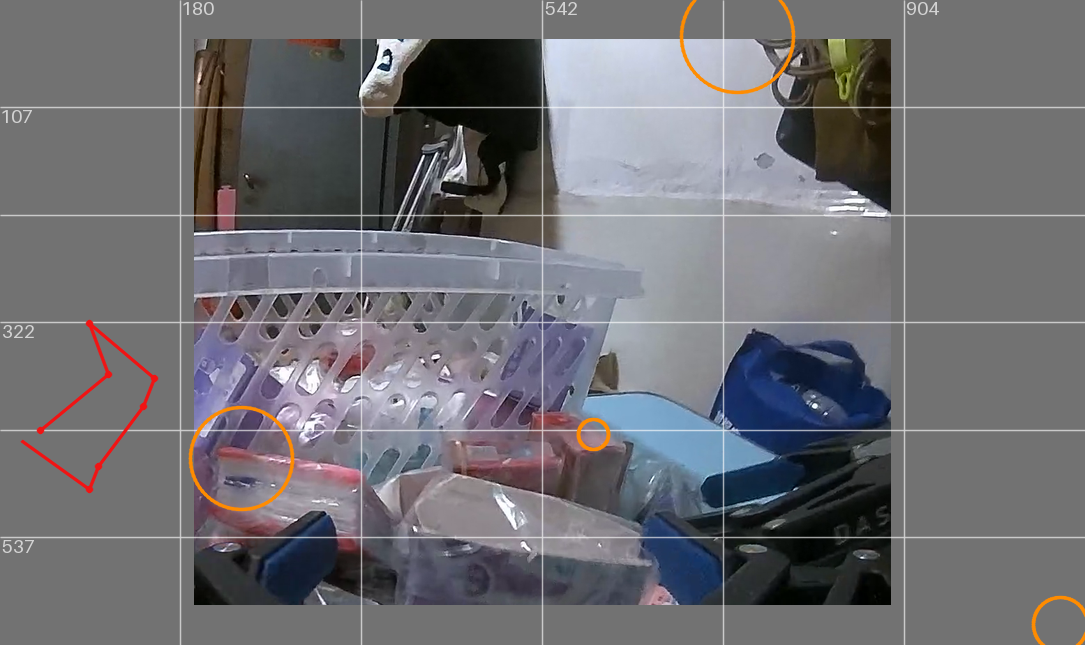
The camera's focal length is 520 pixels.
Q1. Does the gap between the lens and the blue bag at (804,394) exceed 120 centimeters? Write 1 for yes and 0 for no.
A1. 0

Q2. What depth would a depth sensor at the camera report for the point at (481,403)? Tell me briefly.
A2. It's roughly 26 centimeters from the lens.

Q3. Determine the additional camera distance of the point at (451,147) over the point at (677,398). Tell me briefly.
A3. 62 centimeters farther.

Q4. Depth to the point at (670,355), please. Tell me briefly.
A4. I'd estimate 101 centimeters.

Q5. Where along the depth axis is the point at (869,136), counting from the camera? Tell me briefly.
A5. The camera is 45 centimeters from the point at (869,136).

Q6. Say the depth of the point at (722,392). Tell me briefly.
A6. I'd say 76 centimeters.

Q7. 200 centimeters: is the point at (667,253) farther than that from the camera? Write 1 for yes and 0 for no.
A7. 0

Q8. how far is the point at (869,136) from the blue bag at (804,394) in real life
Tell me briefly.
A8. About 40 centimeters.

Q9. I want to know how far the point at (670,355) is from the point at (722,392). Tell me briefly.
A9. The distance is about 26 centimeters.

